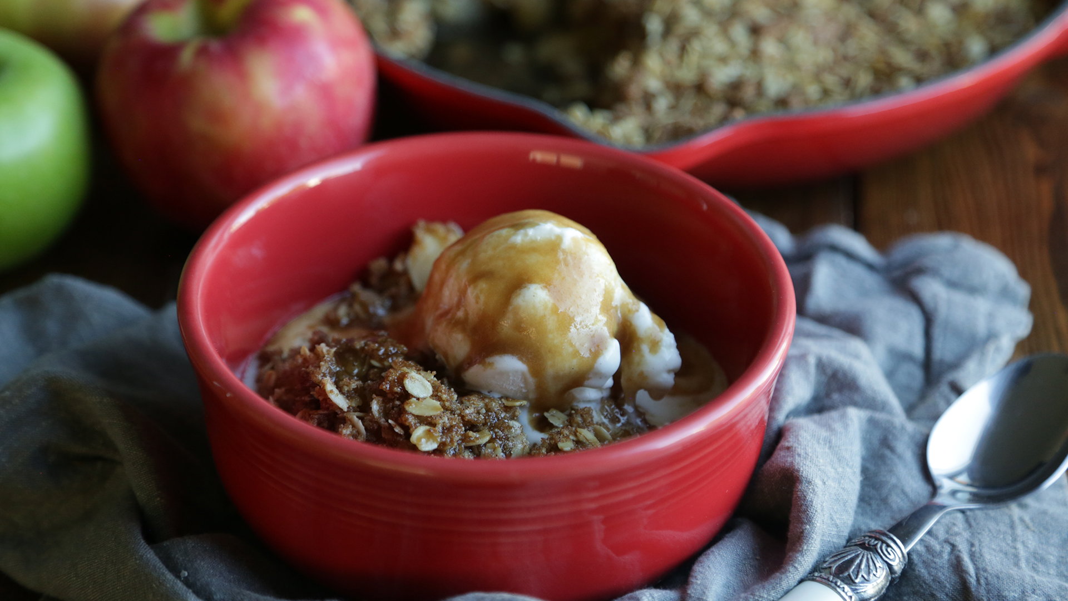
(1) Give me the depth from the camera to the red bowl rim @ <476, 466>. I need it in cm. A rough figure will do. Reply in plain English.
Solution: The red bowl rim @ <476, 466> appears at a camera distance of 28 centimeters.
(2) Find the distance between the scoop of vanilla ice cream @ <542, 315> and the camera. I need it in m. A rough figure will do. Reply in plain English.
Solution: The z-distance from the camera to the scoop of vanilla ice cream @ <542, 315> is 0.32 meters.
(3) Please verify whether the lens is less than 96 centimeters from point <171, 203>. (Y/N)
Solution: Y
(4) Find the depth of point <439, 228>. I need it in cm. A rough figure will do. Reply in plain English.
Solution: The estimated depth of point <439, 228> from the camera is 38 centimeters.
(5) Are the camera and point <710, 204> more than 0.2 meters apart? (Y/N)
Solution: Y
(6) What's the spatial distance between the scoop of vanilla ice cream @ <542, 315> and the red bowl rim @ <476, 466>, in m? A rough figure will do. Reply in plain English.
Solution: As the crow flies, the scoop of vanilla ice cream @ <542, 315> to the red bowl rim @ <476, 466> is 0.05 meters.
